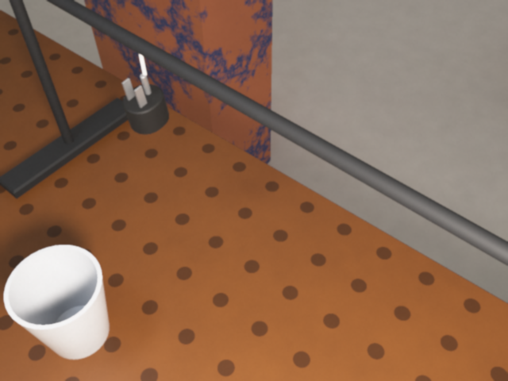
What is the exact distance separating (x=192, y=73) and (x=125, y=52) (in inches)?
48.17

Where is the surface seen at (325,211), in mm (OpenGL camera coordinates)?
(70, -21, -550)

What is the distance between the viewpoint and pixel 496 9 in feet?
7.848

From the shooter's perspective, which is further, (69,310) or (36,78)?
(36,78)

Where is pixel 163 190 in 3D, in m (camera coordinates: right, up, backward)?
(-0.091, 0.000, -0.569)

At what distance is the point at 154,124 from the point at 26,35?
16.8 cm

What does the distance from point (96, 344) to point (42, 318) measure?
49mm

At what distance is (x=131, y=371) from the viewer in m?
0.450

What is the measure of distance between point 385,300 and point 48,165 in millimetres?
357

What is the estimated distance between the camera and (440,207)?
0.285 meters

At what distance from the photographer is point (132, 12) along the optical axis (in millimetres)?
1363

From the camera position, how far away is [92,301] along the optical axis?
1.329 feet

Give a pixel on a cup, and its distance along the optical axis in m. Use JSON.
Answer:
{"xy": [58, 298], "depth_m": 0.468}

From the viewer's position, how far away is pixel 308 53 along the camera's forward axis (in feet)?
7.266

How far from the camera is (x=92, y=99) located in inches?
25.94

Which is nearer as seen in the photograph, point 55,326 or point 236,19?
point 55,326

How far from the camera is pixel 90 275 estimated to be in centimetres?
44.7

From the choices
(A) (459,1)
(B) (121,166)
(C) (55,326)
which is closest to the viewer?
(C) (55,326)
